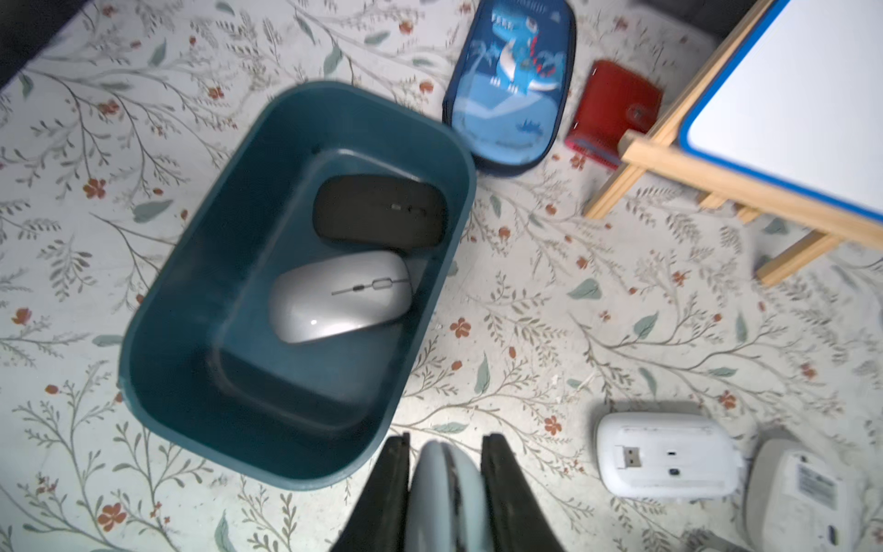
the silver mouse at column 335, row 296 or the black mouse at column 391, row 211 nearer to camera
The silver mouse.
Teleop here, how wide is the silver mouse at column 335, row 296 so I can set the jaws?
0.05m.
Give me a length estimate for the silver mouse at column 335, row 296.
0.11m.
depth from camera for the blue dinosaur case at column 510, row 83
0.29m.
